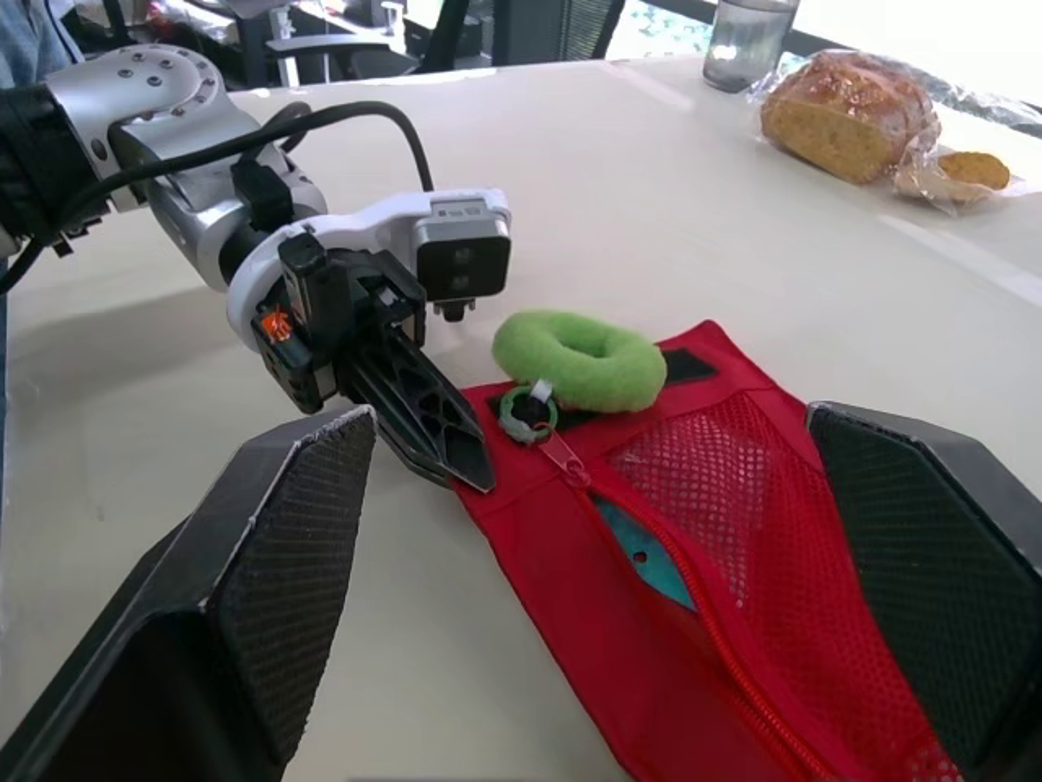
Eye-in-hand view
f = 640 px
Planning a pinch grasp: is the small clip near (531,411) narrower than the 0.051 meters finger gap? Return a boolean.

True

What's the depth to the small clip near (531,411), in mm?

256 millimeters.

